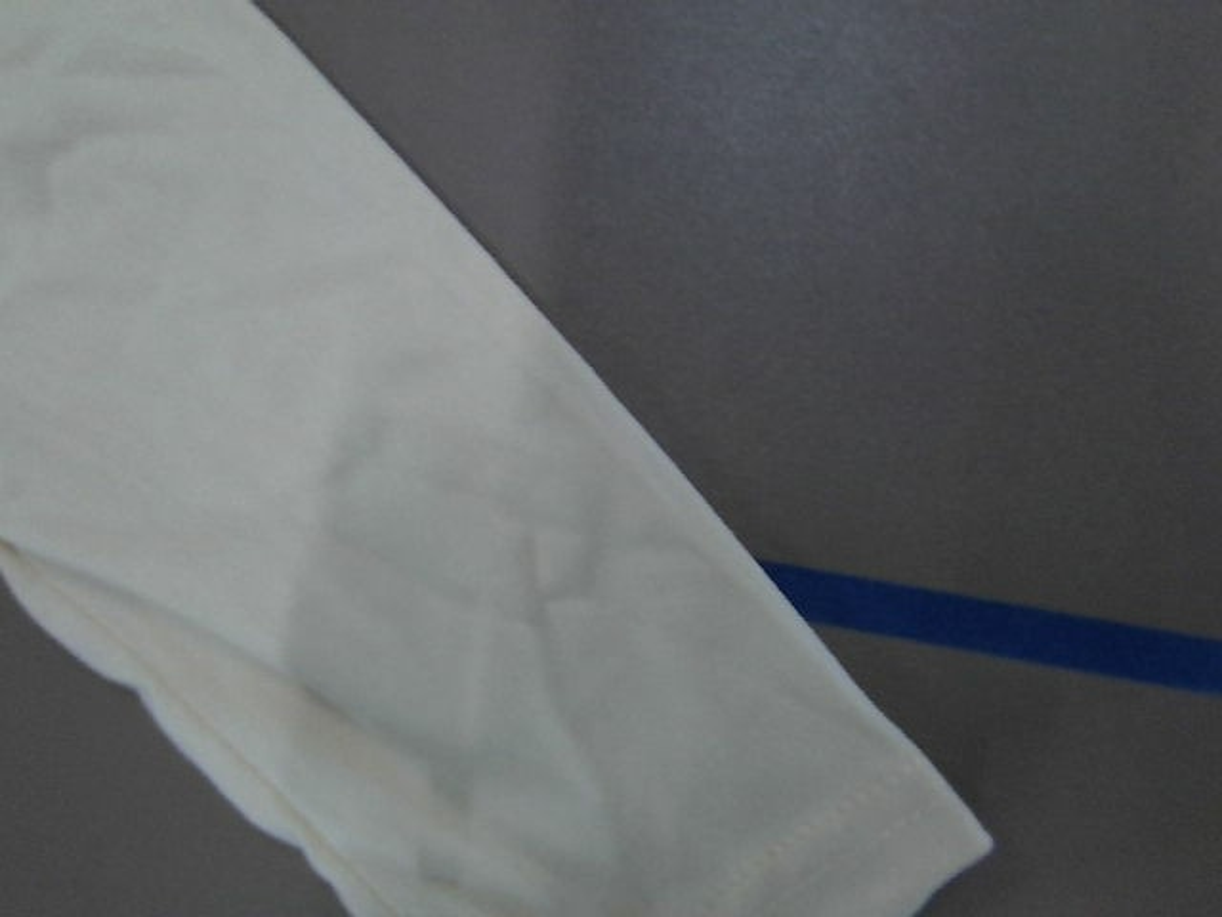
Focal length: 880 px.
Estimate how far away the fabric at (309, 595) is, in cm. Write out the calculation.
Real size ≈ 11.0 cm
Opposite edges: (164, 727), (577, 355)
Size in the image = √((577 − 164)² + (727 − 355)²) = 556 px
Depth = focal length × real size / size in the image = 880 × 11.0 / 556 = 17.4 cm
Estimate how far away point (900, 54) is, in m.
0.166
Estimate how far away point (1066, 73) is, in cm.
16.3
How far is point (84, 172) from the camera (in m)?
0.178
